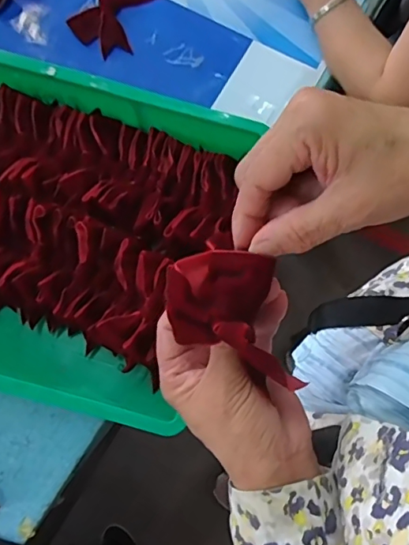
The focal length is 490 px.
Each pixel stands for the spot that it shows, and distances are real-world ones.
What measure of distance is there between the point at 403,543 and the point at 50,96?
64.5 cm

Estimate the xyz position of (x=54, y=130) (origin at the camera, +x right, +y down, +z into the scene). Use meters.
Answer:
(-0.184, -0.172, 0.658)

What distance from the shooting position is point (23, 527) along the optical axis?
543 millimetres

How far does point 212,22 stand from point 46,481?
64.7 centimetres

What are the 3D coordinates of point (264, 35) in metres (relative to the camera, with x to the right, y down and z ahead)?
(0.088, -0.331, 0.736)

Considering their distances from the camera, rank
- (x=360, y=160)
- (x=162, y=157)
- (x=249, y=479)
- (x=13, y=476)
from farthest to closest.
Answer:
(x=162, y=157)
(x=13, y=476)
(x=249, y=479)
(x=360, y=160)

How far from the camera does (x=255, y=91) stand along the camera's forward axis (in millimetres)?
783

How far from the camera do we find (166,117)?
24.51 inches

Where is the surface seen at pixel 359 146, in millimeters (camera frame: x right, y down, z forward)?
(70, -56, 223)

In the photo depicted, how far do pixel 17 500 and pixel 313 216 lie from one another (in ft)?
1.640

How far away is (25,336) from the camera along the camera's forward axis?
594mm

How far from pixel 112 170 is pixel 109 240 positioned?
0.095 metres

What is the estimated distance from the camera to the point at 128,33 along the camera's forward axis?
29.50 inches

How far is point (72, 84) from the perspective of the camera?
632 millimetres

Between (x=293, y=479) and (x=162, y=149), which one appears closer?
(x=293, y=479)

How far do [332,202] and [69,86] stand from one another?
50.0cm

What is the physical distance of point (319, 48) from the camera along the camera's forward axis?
707 millimetres

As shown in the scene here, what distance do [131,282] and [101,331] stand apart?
74 mm

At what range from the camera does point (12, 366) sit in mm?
576

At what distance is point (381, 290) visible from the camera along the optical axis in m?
0.385

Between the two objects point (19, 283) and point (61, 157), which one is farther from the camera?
point (61, 157)

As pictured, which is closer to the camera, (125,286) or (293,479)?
(293,479)

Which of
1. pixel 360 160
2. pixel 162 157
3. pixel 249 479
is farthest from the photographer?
pixel 162 157
